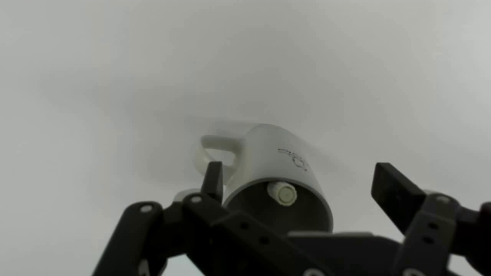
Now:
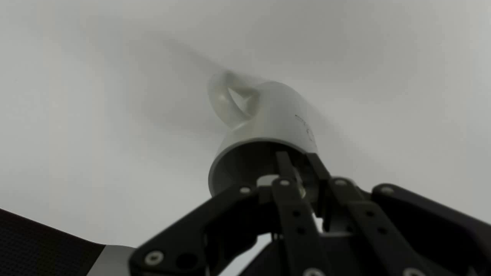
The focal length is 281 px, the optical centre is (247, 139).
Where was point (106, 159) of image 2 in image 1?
[105, 235]
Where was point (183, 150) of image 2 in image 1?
hidden
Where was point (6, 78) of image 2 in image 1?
[3, 172]
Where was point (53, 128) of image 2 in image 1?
[51, 213]
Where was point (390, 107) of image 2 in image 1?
[368, 142]
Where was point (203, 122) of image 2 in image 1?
[197, 184]
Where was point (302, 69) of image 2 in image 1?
[281, 122]
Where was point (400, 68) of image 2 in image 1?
[368, 107]
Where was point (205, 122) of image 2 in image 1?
[199, 184]
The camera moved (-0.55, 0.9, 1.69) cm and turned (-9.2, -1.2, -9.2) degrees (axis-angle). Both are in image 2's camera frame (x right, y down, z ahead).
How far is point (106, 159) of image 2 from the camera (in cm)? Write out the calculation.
Same point in image 1: (105, 235)
Lens distortion: small
Corrected for the turn = (105, 235) rotated by (9.2, 1.2, 9.2) degrees = (108, 164)
Disparity in y = 164 − 159 = 5 px, too small to triangulate
Depth ≈ 36.9 cm
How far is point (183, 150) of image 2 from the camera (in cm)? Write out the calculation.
Same point in image 1: hidden, so can't triangulate
Depth ≈ 34.6 cm
